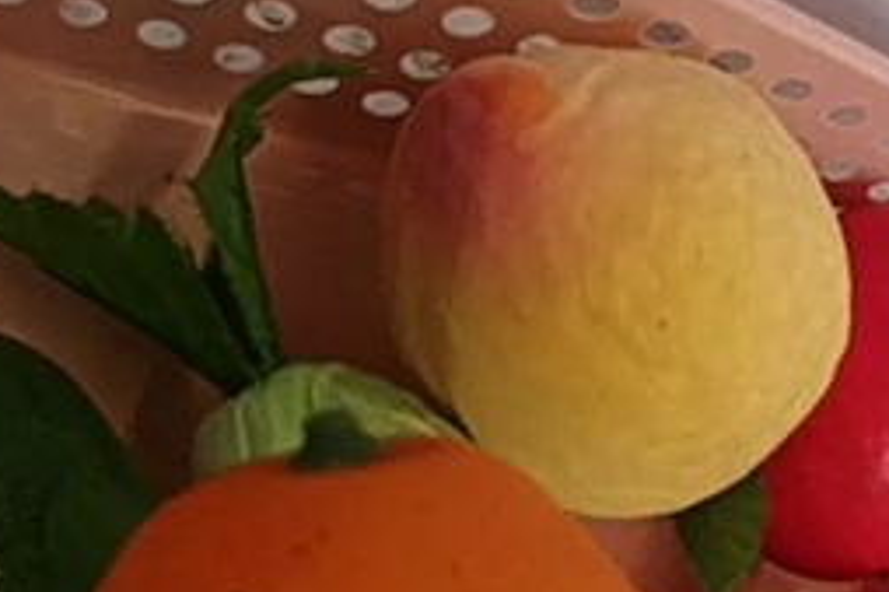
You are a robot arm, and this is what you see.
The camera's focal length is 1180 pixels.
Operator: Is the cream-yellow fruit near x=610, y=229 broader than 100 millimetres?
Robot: no
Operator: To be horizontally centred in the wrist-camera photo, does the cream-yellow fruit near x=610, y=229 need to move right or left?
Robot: left
